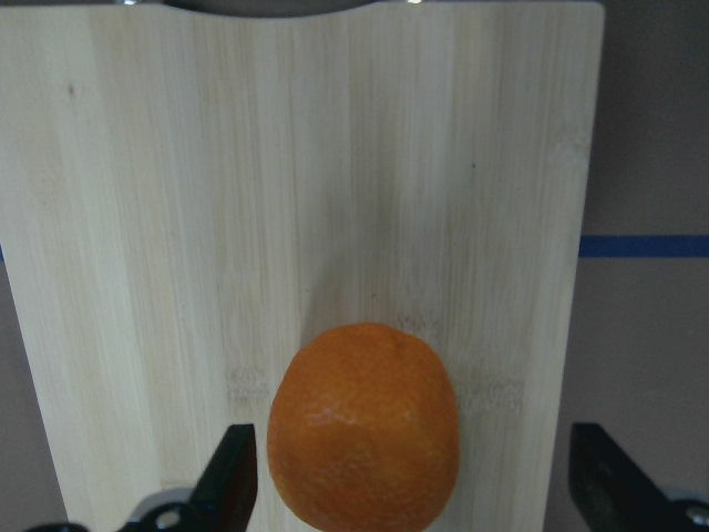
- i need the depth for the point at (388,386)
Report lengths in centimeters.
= 18.1
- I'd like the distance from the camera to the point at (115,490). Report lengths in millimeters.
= 257
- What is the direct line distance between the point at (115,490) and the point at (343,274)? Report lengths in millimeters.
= 165
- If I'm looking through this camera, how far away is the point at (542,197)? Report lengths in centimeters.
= 19.9
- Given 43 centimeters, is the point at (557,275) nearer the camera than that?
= yes
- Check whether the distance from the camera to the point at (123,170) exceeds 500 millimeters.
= no
